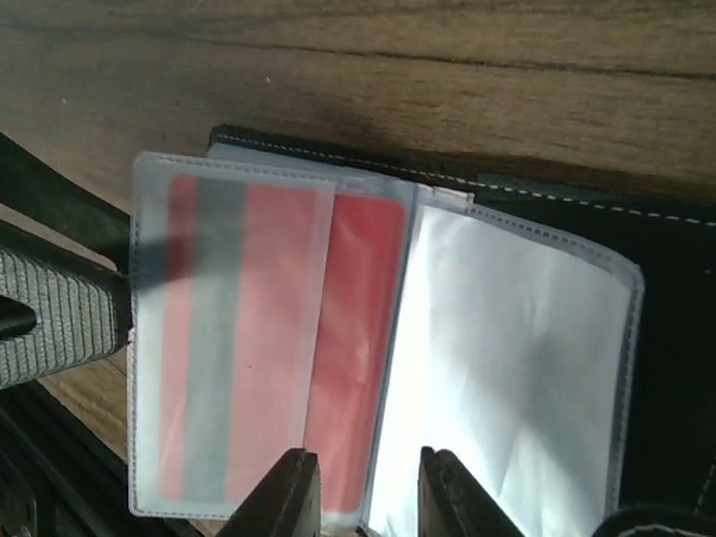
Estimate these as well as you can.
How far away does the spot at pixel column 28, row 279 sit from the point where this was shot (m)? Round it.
0.10 m
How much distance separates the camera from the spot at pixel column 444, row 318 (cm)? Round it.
12 cm
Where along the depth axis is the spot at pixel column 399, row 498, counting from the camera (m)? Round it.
0.13 m
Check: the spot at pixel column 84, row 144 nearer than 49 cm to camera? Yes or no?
yes
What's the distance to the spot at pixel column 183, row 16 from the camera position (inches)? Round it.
7 in
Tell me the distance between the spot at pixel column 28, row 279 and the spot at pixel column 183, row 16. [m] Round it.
0.12 m
